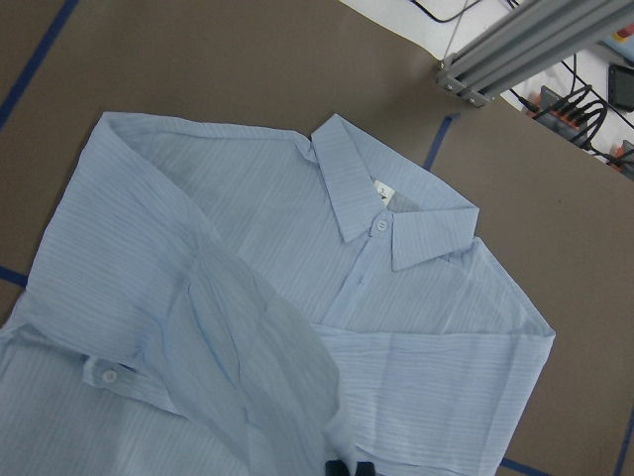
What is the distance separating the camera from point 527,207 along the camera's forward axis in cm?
56.4

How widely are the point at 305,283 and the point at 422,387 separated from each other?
17.5 cm

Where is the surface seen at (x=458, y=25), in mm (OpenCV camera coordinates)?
(205, -314, 670)

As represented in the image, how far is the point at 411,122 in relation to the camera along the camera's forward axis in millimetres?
525

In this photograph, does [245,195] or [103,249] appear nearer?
[103,249]

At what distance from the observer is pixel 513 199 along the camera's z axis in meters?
0.56

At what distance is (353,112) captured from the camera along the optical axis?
50.5 cm

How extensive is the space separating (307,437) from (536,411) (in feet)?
1.46

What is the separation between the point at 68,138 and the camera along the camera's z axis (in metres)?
0.42

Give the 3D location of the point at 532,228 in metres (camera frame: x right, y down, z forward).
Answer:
(0.263, -0.015, 0.565)

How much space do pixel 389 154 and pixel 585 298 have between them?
31.7cm

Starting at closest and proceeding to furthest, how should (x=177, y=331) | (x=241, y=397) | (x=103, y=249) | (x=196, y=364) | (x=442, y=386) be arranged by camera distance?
1. (x=241, y=397)
2. (x=196, y=364)
3. (x=177, y=331)
4. (x=103, y=249)
5. (x=442, y=386)

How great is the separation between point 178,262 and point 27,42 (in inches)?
9.52

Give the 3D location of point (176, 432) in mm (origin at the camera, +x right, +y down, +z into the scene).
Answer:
(-130, 178, 427)

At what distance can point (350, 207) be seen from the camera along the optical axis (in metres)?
0.49

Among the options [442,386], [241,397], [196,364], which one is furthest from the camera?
[442,386]

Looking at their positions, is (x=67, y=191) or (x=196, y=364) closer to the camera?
(x=196, y=364)

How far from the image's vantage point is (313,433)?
0.21 meters

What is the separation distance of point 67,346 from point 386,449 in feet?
1.07

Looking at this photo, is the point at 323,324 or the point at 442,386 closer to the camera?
the point at 323,324

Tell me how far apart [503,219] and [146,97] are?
41.8cm

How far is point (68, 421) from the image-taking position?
0.40 metres

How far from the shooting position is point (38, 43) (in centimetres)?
41.7
